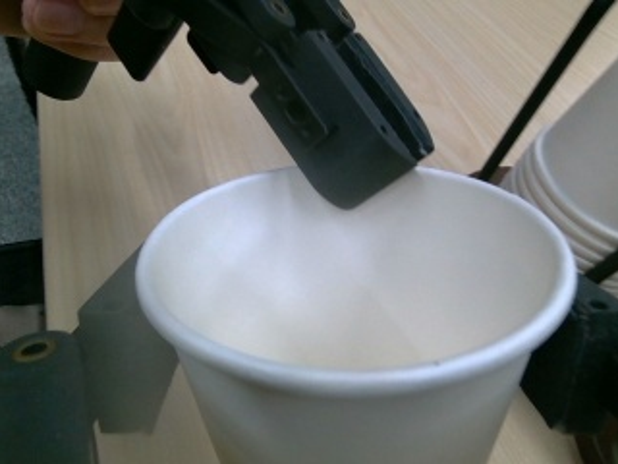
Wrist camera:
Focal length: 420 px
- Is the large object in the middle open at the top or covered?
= Open at the top
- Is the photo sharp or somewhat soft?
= Somewhat soft and grainy
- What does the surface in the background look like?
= It is a pale tabletop with a light wood grain.
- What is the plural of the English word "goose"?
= Geese
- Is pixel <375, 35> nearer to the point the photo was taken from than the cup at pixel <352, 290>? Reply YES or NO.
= NO.
